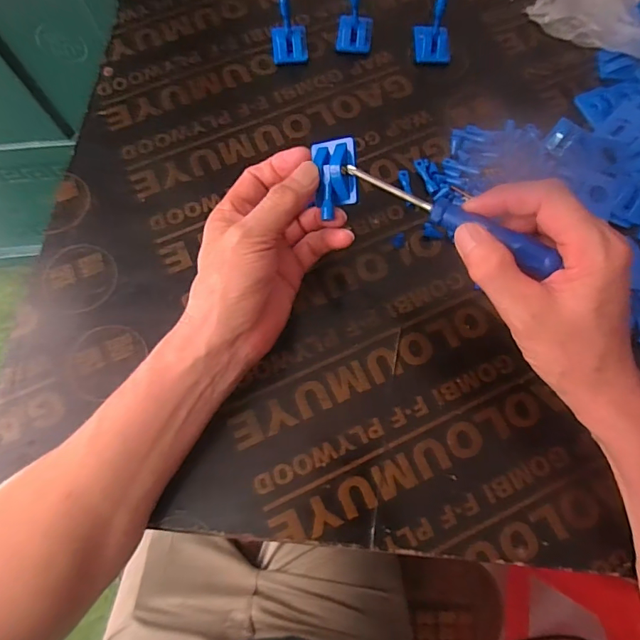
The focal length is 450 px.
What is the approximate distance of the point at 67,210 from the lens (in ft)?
1.364

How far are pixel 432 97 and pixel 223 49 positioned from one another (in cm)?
22.0

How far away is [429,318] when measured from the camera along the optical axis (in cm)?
37.7

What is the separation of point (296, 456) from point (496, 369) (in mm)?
178

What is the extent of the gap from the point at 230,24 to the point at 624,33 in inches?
15.24

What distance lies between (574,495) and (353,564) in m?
0.296

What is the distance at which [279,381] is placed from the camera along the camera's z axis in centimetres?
36.2

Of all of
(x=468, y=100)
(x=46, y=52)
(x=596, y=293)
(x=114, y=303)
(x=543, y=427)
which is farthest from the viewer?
(x=46, y=52)

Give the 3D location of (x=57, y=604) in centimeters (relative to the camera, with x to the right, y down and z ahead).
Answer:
(-16.0, 17.5, 27.7)

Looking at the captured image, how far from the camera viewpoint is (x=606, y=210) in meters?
0.393

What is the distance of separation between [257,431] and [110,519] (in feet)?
0.372

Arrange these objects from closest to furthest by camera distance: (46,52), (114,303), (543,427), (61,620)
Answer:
1. (61,620)
2. (543,427)
3. (114,303)
4. (46,52)

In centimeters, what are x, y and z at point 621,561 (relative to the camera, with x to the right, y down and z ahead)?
(22.3, 17.9, 31.7)

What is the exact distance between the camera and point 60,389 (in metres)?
0.366

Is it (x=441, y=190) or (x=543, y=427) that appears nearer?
(x=543, y=427)

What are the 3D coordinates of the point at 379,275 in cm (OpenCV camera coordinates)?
(5.2, -3.8, 38.9)

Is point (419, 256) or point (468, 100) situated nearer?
point (419, 256)

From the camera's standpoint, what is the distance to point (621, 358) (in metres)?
0.255

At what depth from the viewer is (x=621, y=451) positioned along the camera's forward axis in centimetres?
27.1

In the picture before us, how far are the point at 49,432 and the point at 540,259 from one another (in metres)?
0.378

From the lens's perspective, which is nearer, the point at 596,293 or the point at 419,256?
the point at 596,293

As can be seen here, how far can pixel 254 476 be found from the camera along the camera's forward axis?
0.343 m

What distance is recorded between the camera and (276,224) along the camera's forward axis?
296 millimetres
